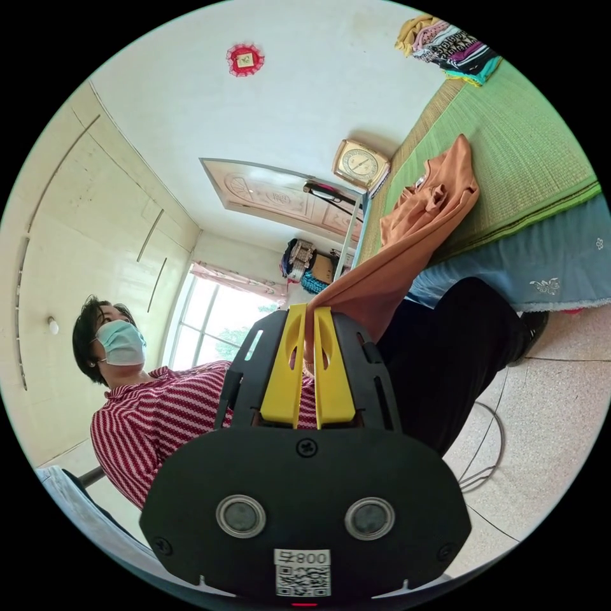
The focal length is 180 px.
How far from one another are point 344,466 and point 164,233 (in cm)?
329.8

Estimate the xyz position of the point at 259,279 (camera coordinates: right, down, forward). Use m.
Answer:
(-0.804, -0.575, 2.991)

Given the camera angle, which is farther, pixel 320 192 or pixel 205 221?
pixel 205 221

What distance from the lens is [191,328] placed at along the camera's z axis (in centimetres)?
310.2

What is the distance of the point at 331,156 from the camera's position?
38.14 inches

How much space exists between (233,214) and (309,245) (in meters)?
1.200

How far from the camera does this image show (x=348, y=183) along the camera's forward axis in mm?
1118

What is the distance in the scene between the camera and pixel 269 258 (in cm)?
304.1

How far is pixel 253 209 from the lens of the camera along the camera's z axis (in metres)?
2.071

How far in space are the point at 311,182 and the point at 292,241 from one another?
1.066 m

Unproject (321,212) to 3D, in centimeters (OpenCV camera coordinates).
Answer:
(17.1, -109.4, 178.2)

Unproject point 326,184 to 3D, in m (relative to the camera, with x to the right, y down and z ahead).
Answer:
(0.178, -1.071, 1.261)

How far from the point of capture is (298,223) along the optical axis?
6.942 ft

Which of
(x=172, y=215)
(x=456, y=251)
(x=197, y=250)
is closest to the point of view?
(x=456, y=251)

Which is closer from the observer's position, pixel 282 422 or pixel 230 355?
pixel 282 422

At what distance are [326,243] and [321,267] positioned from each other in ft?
1.171

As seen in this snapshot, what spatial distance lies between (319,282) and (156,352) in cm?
341.1

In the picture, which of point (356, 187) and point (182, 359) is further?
point (182, 359)

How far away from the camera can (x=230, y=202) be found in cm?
202.8

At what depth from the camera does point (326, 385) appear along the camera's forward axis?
0.229 ft

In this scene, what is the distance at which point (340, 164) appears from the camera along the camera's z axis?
0.975 m

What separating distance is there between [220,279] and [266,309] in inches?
39.47

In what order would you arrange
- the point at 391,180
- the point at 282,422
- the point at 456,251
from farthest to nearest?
the point at 391,180 > the point at 456,251 > the point at 282,422
